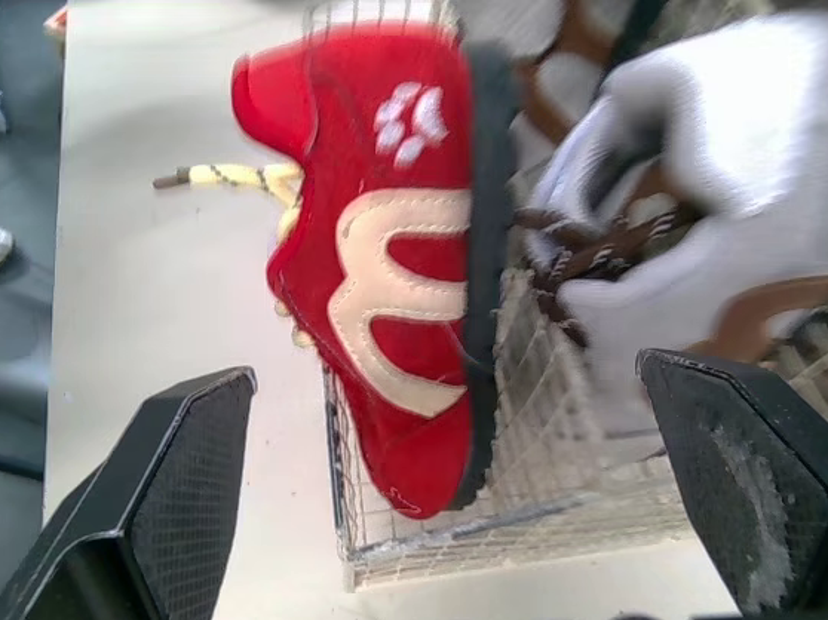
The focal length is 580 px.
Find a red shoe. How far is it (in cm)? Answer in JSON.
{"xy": [368, 104], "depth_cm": 12.8}
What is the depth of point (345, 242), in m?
0.140
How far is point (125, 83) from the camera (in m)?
0.395
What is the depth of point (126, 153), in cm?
36.5
